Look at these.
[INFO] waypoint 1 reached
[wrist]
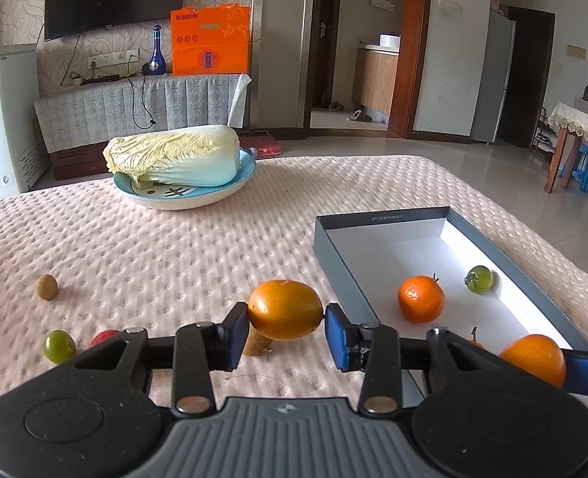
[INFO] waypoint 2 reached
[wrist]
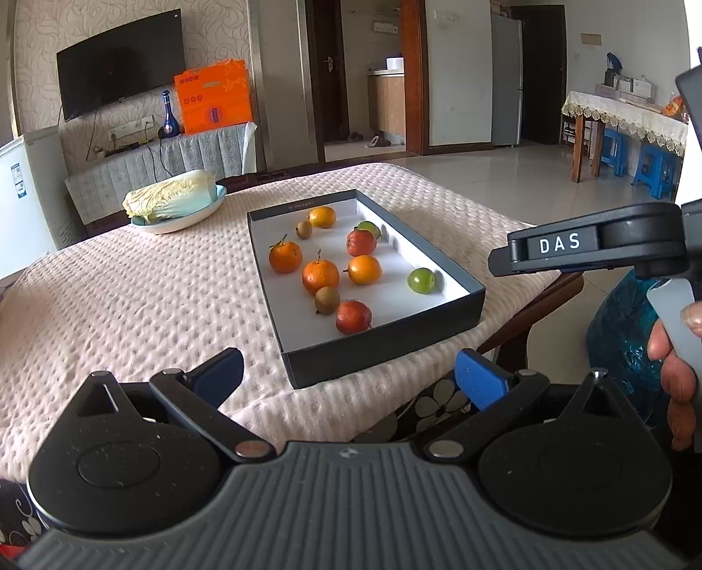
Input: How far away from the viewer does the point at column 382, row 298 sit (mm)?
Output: 325 millimeters, roughly.
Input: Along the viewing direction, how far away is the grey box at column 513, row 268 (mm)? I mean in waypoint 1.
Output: 252 millimeters from the camera.
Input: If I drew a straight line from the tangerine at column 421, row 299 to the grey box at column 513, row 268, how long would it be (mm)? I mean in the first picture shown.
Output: It's about 121 millimeters.
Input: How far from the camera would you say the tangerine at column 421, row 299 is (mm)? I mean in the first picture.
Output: Its depth is about 224 millimeters.
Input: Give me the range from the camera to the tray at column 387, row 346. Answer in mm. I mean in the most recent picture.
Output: Roughly 243 millimeters.
